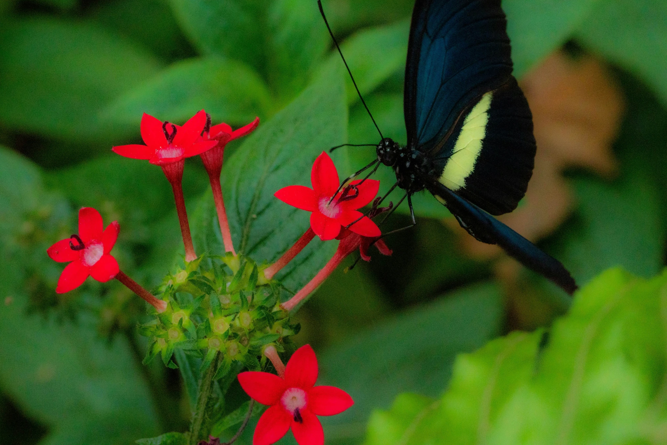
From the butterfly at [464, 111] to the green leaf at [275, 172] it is 4 centimeters.
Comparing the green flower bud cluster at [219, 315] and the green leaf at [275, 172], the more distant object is the green leaf.
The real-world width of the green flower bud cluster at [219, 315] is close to 2 centimeters.
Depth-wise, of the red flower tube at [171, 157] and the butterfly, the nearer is the red flower tube.
